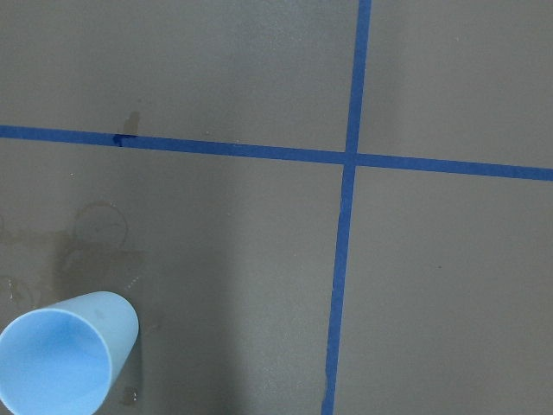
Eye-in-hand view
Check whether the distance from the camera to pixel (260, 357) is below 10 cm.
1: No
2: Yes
1
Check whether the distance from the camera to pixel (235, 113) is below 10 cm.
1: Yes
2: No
2
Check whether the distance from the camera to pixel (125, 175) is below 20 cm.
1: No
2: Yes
1
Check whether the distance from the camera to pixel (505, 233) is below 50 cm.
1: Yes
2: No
1
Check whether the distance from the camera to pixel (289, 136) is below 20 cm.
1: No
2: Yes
1
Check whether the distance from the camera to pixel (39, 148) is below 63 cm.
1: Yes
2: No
1
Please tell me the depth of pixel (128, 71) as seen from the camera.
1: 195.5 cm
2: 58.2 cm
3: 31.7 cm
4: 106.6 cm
3
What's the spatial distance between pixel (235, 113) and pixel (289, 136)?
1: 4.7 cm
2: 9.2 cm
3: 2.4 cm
1
